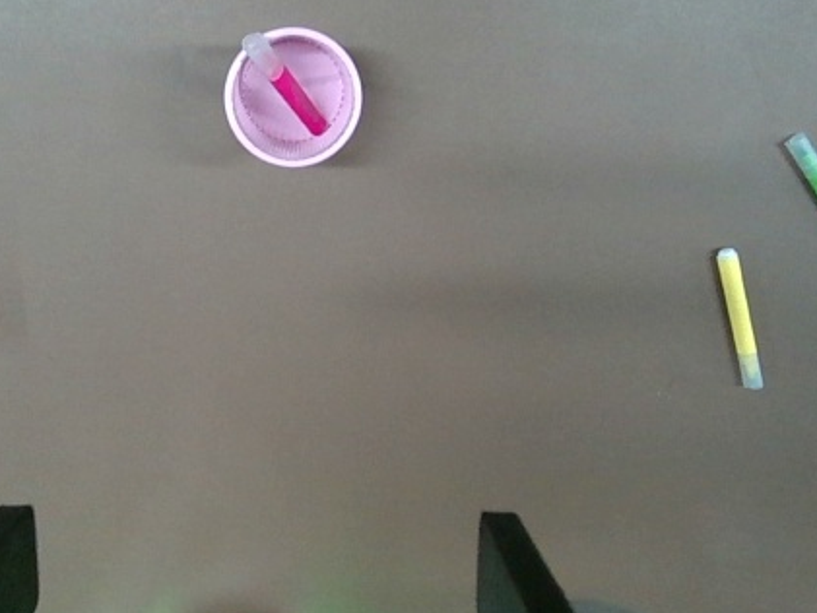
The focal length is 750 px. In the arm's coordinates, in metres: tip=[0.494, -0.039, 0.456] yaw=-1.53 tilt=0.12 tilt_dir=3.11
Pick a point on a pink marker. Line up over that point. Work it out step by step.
Pink marker: at (257, 49)
Where the gripper would land: (296, 230)
Offset right in the image: about -0.020 m
Offset up in the image: about 0.134 m
Image right, in the arm's axes = (cos(yaw), sin(yaw)) = (cos(-1.53), sin(-1.53)) = (0.041, -0.999)
Image up, in the arm's axes = (-sin(yaw), cos(yaw)) = (0.999, 0.041)
Move = offset right * image right + offset up * image up = -0.020 * (0.041, -0.999) + 0.134 * (0.999, 0.041) = (0.133, 0.025) m
New position = tip + move = (0.494, -0.039) + (0.133, 0.025) = (0.627, -0.014) m
Length of the move = sqrt(0.133^2 + 0.025^2) = 0.135 m
Lined up already (within 0.02 m)? 0.135 >= 0.02, so no
